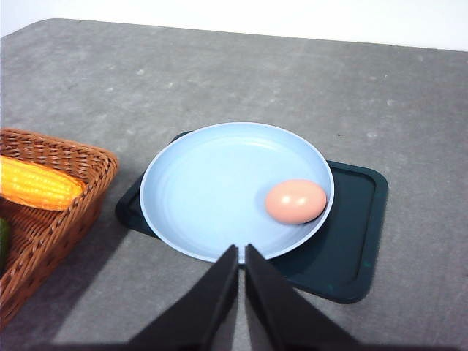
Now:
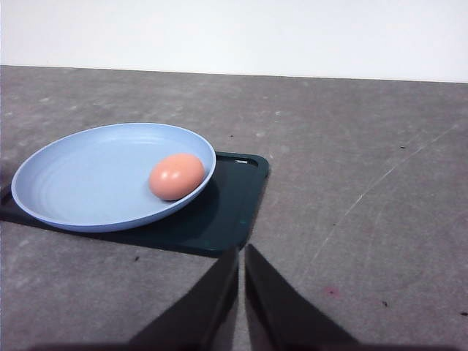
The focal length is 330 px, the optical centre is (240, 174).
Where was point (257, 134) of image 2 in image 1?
[369, 135]
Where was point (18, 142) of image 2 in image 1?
[126, 130]
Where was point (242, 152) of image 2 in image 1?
[355, 163]
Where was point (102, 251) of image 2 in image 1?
hidden
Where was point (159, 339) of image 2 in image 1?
on the gripper
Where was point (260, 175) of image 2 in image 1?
[380, 199]
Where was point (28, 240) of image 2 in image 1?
[158, 256]
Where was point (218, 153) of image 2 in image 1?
[328, 162]
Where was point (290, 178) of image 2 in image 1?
[412, 204]
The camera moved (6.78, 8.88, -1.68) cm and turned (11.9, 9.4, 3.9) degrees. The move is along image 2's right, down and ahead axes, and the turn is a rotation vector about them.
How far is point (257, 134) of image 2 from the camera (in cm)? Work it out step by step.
In image 1: (369, 135)
Lens distortion: small
With the camera's turn undone = (369, 135) rotated by (-11.9, -9.4, -3.9) degrees = (309, 198)
Disparity in y = 198 - 134 = 64 px
Pixels from centre = 198 - 174 = 24 px
Depth = (focal length · move down - pixels from centre · move ahead) / disparity = (330 · 8.88 - 24 · (-1.68)) / 64 = (2930.4 - (-40.32)) / 64 = 2970.72 / 64 = 46.4 cm
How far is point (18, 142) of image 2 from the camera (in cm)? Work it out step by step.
In image 1: (126, 130)
Lens distortion: small
With the camera's turn undone = (126, 130) rotated by (-11.9, -9.4, -3.9) degrees = (61, 209)
Disparity in y = 209 - 142 = 67 px
Pixels from centre = 209 - 174 = 35 px
Depth = (focal length · move down - pixels from centre · move ahead) / disparity = (330 · 8.88 - 35 · (-1.68)) / 67 = (2930.4 - (-58.8)) / 67 = 2989.2 / 67 = 44.6 cm
